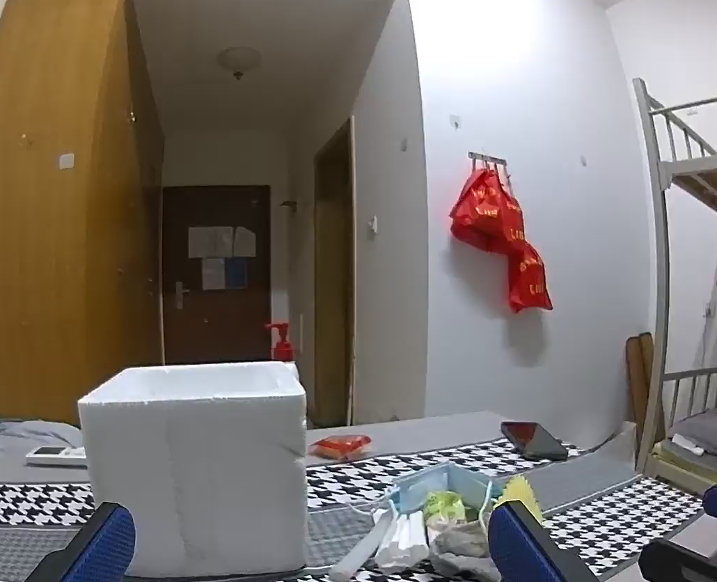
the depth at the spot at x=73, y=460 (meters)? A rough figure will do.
0.48 m
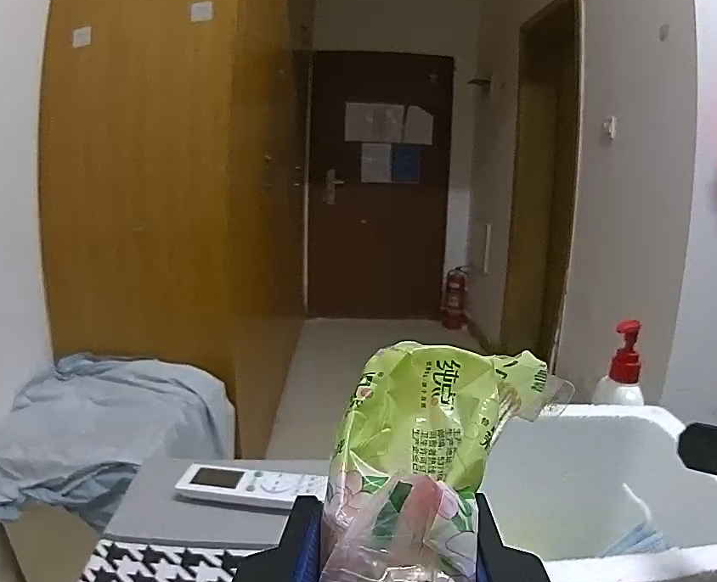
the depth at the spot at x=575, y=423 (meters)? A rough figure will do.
0.31 m
